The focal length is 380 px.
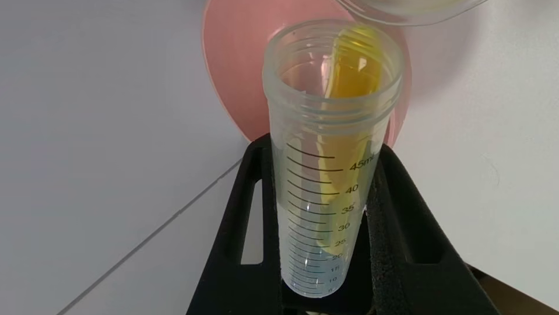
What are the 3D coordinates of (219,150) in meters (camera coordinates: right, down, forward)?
(-0.067, -0.007, 0.424)

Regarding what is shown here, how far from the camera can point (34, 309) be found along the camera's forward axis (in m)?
0.309

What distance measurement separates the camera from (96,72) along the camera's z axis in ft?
0.912

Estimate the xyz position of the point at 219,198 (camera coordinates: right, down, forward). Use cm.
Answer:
(-7.2, 4.9, 45.6)

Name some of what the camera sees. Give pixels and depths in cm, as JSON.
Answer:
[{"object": "tipped yellow tube", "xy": [330, 152], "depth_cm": 9.9}]

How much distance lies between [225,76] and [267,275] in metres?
0.229

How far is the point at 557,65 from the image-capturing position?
198mm

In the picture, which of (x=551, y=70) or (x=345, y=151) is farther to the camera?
(x=551, y=70)

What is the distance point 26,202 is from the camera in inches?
10.76

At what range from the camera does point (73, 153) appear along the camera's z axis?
28.8 centimetres

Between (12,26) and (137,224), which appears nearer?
(12,26)

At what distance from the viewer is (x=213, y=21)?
251 mm

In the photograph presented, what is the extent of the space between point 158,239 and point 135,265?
34 mm

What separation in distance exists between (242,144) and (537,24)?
1.057 feet

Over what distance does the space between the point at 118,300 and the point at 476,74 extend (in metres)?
0.377

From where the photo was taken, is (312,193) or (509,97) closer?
(312,193)

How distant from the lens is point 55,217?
295 mm

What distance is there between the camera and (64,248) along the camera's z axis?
31.2 centimetres
